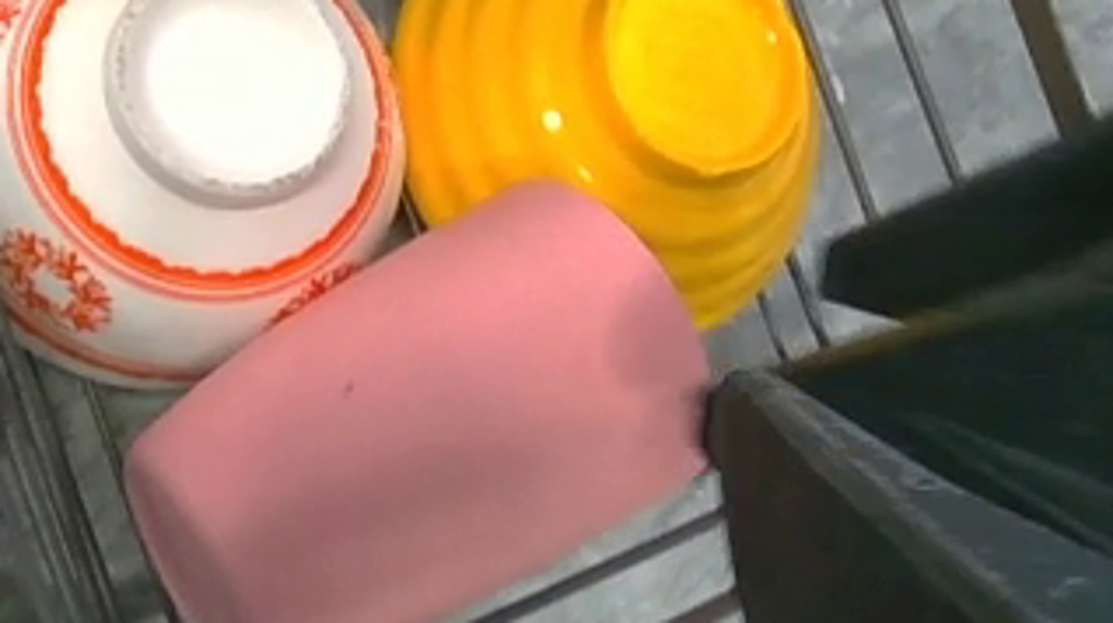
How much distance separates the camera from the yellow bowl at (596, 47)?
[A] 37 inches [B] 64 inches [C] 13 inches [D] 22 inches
[C] 13 inches
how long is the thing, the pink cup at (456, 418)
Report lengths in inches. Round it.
5 inches
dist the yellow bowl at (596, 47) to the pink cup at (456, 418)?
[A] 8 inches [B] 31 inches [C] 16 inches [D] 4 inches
[D] 4 inches
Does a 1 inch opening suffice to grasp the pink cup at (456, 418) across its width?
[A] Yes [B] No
[B] No
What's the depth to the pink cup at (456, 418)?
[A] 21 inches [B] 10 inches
[B] 10 inches
